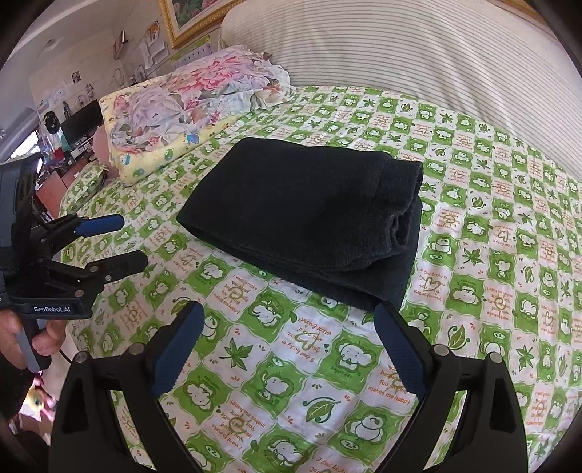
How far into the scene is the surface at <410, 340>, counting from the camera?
7.2 centimeters
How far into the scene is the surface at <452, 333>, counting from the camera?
13.7 centimeters
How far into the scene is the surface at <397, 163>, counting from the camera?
16.5 centimeters
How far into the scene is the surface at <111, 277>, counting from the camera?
11.1 centimeters
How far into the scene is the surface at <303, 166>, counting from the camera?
18.9 centimeters
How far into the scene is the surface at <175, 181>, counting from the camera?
36.5 centimeters
